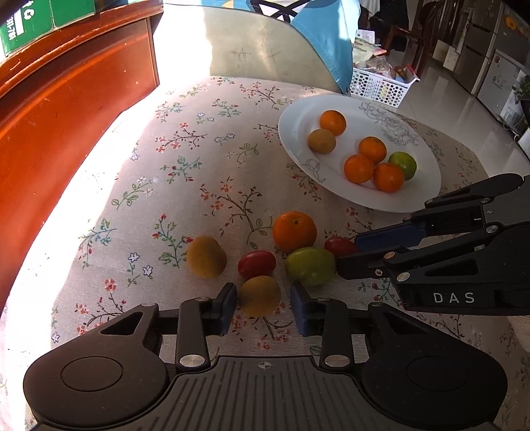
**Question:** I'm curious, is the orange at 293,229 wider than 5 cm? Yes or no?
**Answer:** No.

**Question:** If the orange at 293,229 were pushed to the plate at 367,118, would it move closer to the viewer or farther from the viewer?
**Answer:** farther

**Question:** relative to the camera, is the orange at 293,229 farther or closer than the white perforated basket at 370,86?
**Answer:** closer

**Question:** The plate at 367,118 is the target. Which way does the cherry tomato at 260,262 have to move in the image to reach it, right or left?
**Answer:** right

